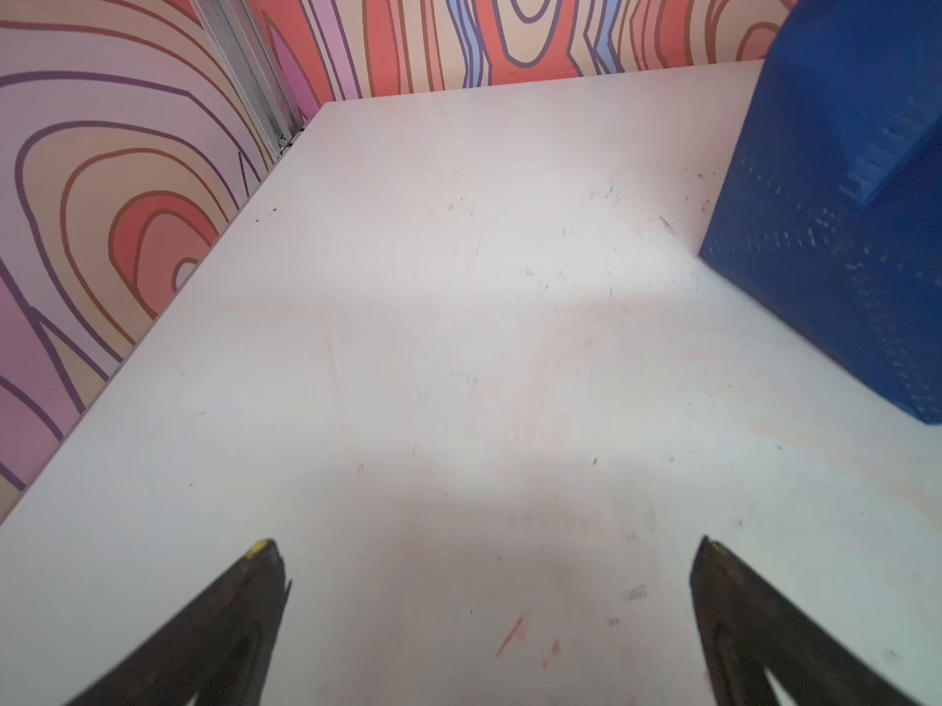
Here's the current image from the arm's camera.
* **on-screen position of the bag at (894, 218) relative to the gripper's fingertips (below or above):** above
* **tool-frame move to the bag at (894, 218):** right by 5.3 inches, up by 2.2 inches, forward by 2.9 inches
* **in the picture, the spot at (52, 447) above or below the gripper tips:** above
